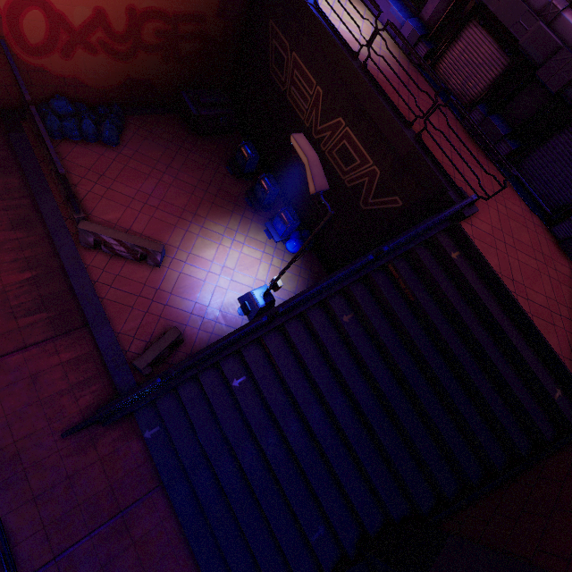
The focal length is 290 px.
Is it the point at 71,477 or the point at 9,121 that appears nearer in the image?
the point at 71,477

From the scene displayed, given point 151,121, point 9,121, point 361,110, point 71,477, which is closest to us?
point 71,477

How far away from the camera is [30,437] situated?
283 inches

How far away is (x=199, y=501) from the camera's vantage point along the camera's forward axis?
7832mm

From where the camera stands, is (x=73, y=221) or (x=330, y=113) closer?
(x=73, y=221)

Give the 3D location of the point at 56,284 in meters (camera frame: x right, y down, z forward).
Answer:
(-7.01, -0.04, 8.74)

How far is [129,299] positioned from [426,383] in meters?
9.30

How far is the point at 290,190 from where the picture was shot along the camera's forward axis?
13.4 meters

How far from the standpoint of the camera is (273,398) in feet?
25.8

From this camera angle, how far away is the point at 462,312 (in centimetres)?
771

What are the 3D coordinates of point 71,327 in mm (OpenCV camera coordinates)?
(-6321, 1227, 8445)

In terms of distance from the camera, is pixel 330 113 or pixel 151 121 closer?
pixel 330 113

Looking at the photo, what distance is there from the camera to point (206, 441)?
25.7 feet

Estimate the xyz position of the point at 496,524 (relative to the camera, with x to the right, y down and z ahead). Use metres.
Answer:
(4.45, 5.03, 6.04)

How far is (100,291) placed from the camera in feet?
29.8

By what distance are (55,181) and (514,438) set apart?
1549cm

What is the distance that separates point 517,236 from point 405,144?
4642mm

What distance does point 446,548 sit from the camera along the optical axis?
5785 millimetres

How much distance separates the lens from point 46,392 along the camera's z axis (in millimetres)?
7648

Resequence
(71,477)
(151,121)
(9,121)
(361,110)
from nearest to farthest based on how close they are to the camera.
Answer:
(71,477) < (361,110) < (9,121) < (151,121)

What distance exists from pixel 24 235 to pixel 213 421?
821 cm

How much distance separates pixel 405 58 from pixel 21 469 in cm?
1810

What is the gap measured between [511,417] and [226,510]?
310 inches
